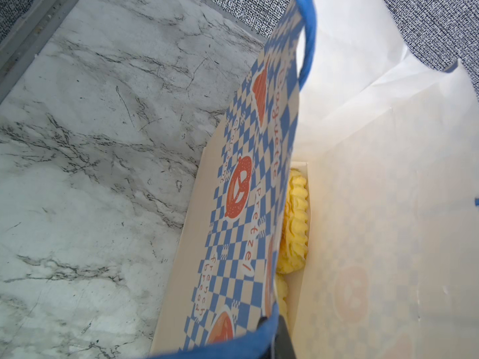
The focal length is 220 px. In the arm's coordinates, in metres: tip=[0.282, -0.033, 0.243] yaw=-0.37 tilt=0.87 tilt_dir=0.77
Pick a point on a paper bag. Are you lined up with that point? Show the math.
Paper bag: pixel (250, 211)
Where the gripper would land if it went straight down: (183, 291)
Gap right in the image ≈ -0.004 m
Gap up in the image ≈ 0.049 m
Image right, in the arm's axes = (cos(yaw), sin(yaw)) = (cos(-0.37), sin(-0.37)) = (0.932, -0.362)
Image up, in the arm's axes = (-sin(yaw), cos(yaw)) = (0.362, 0.932)
Move = gap right × image right + gap up × image up = -0.004 × (0.932, -0.362) + 0.049 × (0.362, 0.932) = (0.014, 0.047) m
New position = tip + move = (0.282, -0.033) + (0.014, 0.047) = (0.296, 0.014) m
Length of the move = √(0.014² + 0.047²) = 0.049 m
Lined up (within 0.02 m)? 0.049 ≥ 0.02, so no
